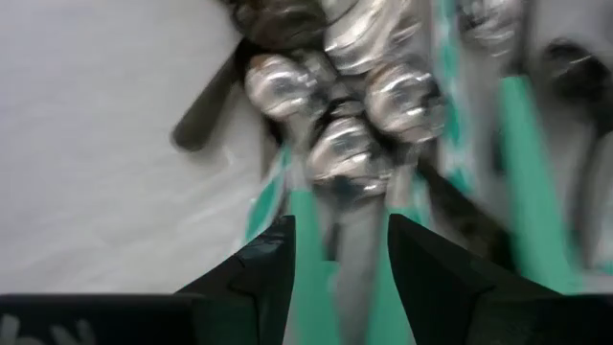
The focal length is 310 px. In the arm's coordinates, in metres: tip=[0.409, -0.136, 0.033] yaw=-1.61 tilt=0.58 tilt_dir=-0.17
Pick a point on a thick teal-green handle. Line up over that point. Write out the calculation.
Thick teal-green handle: at (311, 300)
Going straight down, the gripper lands at: (327, 233)
Offset right in the image ≈ -0.008 m
Offset up in the image ≈ -0.025 m
Image right, in the arm's axes = (cos(yaw), sin(yaw)) = (cos(-1.61), sin(-1.61)) = (-0.039, -0.999)
Image up, in the arm's axes = (-sin(yaw), cos(yaw)) = (0.999, -0.039)
Move = offset right * image right + offset up * image up = -0.008 * (-0.039, -0.999) + (-0.025) * (0.999, -0.039) = (-0.025, 0.009) m
Goal = tip + move = (0.409, -0.136) + (-0.025, 0.009) = (0.384, -0.127) m
Distance to move = sqrt((-0.025)^2 + 0.009^2) = 0.027 m
Lined up before the move (within 0.02 m)? 0.027 >= 0.02, so no
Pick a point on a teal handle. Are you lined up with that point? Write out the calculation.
Teal handle: at (543, 253)
Going straight down, the gripper lands at: (327, 233)
Offset right in the image ≈ 0.086 m
Offset up in the image ≈ -0.009 m
Image right, in the arm's axes = (cos(yaw), sin(yaw)) = (cos(-1.61), sin(-1.61)) = (-0.039, -0.999)
Image up, in the arm's axes = (-sin(yaw), cos(yaw)) = (0.999, -0.039)
Move = offset right * image right + offset up * image up = 0.086 * (-0.039, -0.999) + (-0.009) * (0.999, -0.039) = (-0.012, -0.086) m
Goal = tip + move = (0.409, -0.136) + (-0.012, -0.086) = (0.397, -0.222) m
Distance to move = sqrt((-0.012)^2 + (-0.086)^2) = 0.087 m
Lined up (within 0.02 m)? 0.087 >= 0.02, so no
